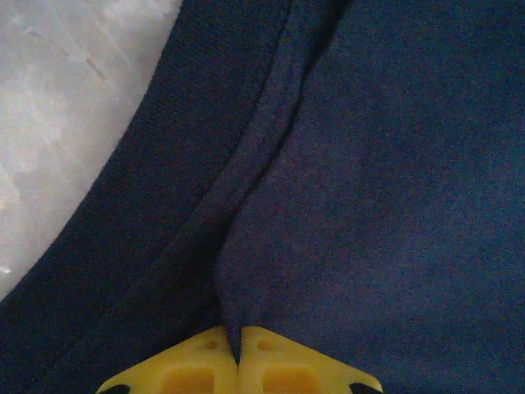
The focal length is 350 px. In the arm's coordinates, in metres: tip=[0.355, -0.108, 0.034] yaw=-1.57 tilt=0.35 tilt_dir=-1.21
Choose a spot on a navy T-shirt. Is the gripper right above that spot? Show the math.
Navy T-shirt: pixel (383, 222)
Spot straight below the gripper: (234, 339)
Offset right in the picture ≈ 0.043 m
Offset up in the picture ≈ 0.029 m
Picture right, in the arm's axes = (cos(yaw), sin(yaw)) = (cos(-1.57), sin(-1.57)) = (0.001, -1.000)
Picture up, in the arm's axes = (-sin(yaw), cos(yaw)) = (1.000, 0.001)
Move = offset right × picture right + offset up × picture up = 0.043 × (0.001, -1.000) + 0.029 × (1.000, 0.001) = (0.029, -0.043) m
New position = tip + move = (0.355, -0.108) + (0.029, -0.043) = (0.384, -0.151) m
Length of the move = √(0.029² + (-0.043)²) = 0.052 m
Lined up (within 0.02 m)? 0.052 ≥ 0.02, so no
